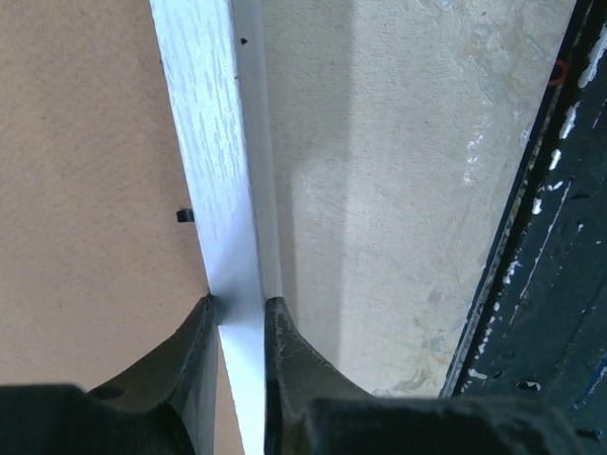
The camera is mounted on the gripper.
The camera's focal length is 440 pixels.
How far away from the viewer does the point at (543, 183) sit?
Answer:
17.5 cm.
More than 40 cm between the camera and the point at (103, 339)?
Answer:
No.
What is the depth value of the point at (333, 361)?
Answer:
25.1 cm.
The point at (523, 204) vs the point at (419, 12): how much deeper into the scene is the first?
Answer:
4.1 cm.
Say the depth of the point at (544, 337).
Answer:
22.4 cm.
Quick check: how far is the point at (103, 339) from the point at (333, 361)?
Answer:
13.7 cm.
